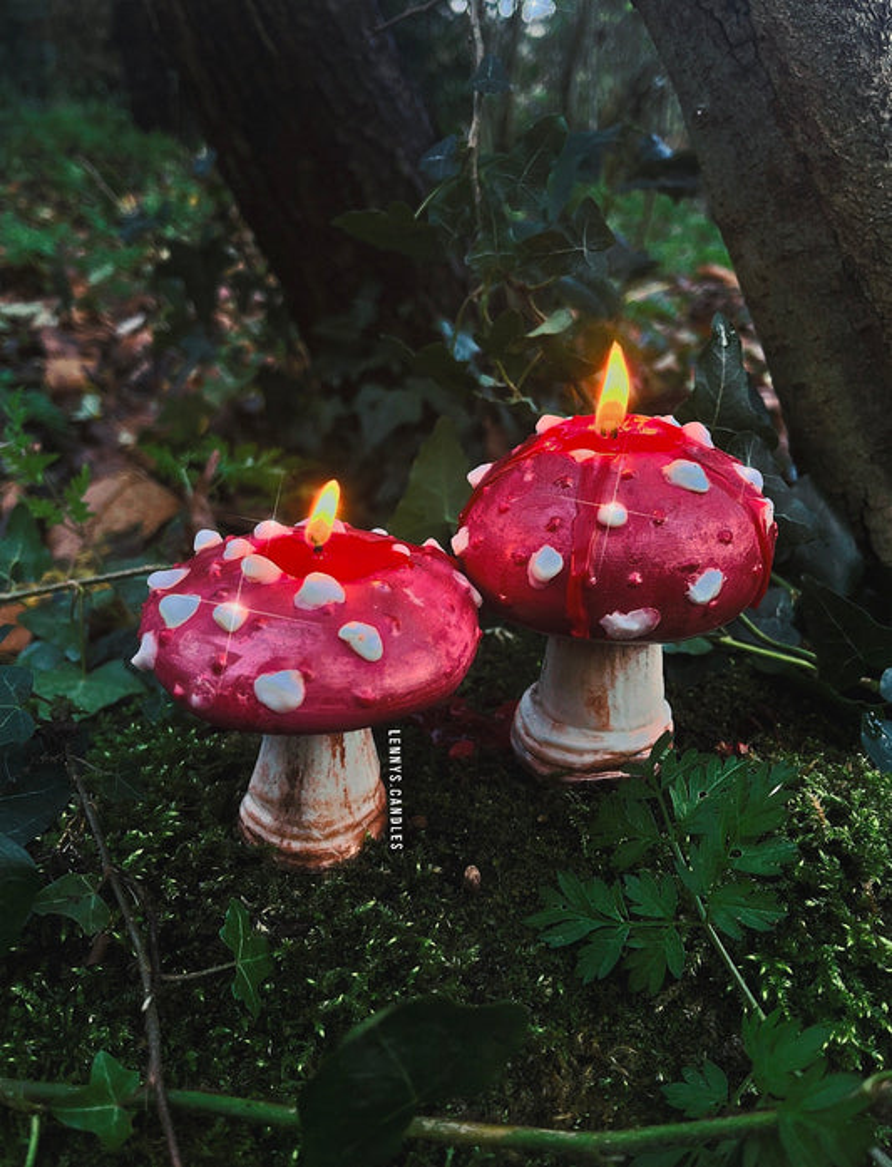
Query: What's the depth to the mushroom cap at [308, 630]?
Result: I'd estimate 25 centimetres.
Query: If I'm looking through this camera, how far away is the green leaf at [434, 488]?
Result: That's 36 centimetres.
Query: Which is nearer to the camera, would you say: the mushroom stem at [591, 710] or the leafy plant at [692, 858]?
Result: That would be the leafy plant.
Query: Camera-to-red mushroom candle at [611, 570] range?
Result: Approximately 27 centimetres.
